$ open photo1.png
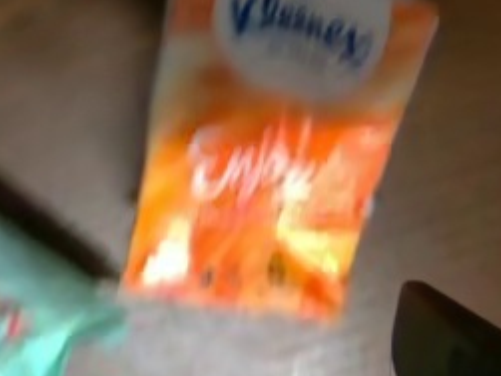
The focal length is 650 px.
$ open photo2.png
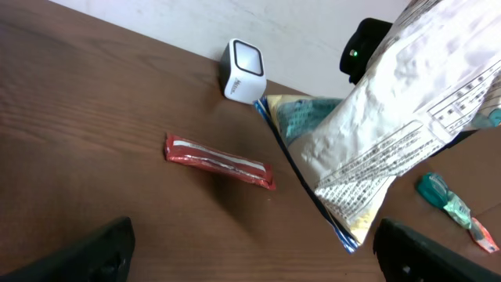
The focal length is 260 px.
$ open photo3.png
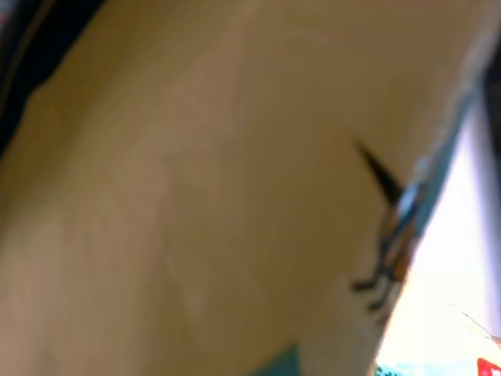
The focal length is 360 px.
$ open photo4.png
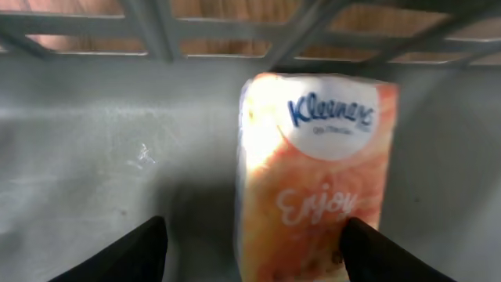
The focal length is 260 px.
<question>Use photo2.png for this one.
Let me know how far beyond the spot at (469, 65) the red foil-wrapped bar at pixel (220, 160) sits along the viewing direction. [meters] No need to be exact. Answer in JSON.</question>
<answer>{"value_m": 0.27}</answer>
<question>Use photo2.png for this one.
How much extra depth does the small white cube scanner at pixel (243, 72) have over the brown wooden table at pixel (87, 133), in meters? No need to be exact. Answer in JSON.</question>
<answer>{"value_m": 0.20}</answer>
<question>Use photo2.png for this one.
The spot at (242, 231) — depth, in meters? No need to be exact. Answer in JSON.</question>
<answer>{"value_m": 0.33}</answer>
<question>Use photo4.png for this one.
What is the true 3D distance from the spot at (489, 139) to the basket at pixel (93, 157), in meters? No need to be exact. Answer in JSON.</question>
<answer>{"value_m": 0.18}</answer>
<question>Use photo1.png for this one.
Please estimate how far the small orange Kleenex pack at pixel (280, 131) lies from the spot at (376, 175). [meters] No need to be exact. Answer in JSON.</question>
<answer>{"value_m": 0.02}</answer>
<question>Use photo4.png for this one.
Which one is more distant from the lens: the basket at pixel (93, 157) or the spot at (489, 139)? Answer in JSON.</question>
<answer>{"value": "spot at (489, 139)"}</answer>
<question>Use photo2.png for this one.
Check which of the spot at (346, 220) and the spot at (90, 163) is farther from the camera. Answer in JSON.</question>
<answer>{"value": "spot at (90, 163)"}</answer>
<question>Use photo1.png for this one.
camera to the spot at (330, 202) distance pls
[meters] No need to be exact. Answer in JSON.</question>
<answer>{"value_m": 0.14}</answer>
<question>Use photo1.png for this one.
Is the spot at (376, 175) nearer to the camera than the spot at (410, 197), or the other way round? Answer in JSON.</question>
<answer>{"value": "spot at (376, 175)"}</answer>
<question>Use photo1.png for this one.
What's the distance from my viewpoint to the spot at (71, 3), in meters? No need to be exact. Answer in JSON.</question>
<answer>{"value_m": 0.14}</answer>
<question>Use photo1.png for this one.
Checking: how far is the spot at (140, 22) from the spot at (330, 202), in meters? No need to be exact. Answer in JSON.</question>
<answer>{"value_m": 0.06}</answer>
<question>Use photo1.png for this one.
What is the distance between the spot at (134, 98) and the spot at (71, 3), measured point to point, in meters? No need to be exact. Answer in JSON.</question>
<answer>{"value_m": 0.03}</answer>
